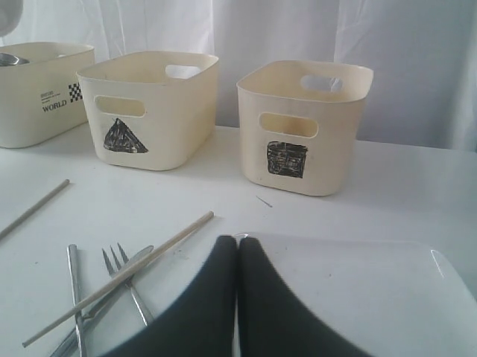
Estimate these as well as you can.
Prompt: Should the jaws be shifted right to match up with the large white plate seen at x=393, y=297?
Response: Yes

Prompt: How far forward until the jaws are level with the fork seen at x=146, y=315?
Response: 16.0 cm in the pointing direction.

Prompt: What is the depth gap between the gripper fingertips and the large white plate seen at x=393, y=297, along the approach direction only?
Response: Approx. 17.4 cm.

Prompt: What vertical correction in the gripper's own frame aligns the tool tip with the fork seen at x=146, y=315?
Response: The gripper should go 17.2 cm down.

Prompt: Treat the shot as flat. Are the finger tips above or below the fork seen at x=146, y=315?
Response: The finger tips appear above the fork seen at x=146, y=315 in the shot.

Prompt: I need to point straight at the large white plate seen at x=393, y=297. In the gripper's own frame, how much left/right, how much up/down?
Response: It's 14.6 cm right and 16.5 cm down.

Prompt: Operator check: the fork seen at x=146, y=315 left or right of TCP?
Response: Left, I think.

